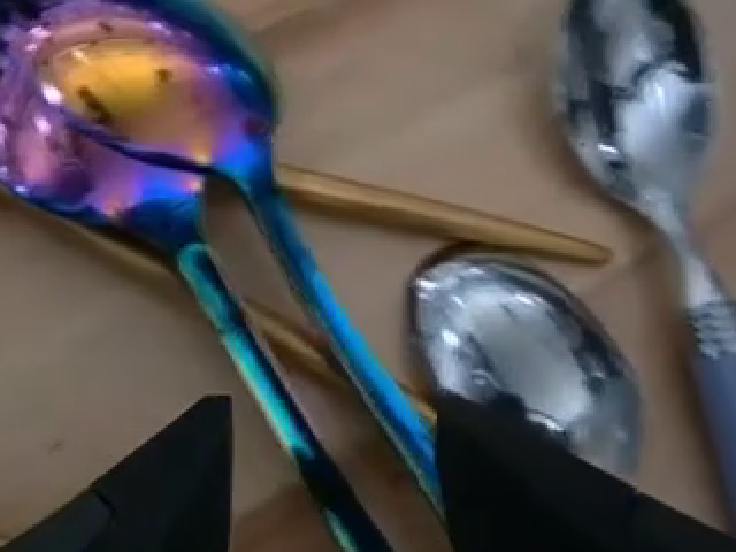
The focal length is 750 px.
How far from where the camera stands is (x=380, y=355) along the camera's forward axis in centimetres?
14.5

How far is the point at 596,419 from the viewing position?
14.8 cm

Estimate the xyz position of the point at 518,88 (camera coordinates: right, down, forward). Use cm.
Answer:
(3.2, -4.0, 16.7)

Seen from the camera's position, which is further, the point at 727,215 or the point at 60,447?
the point at 727,215

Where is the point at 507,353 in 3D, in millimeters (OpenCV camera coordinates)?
(26, 15, 146)

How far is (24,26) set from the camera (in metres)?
0.122

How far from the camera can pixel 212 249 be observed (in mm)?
141

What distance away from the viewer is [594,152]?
0.158 metres

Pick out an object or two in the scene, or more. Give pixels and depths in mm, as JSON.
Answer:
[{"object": "iridescent purple-blue spoon", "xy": [111, 93], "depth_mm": 123}]

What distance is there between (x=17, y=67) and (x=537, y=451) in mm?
102

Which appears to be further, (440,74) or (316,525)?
(440,74)

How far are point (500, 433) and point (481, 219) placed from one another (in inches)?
2.72

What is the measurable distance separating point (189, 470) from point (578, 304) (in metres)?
0.101

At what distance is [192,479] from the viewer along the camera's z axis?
0.241 feet

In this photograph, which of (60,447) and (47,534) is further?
(60,447)

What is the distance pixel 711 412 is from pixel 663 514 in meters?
0.091

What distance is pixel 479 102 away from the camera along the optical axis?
6.45 inches

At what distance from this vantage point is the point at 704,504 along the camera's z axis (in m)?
0.153
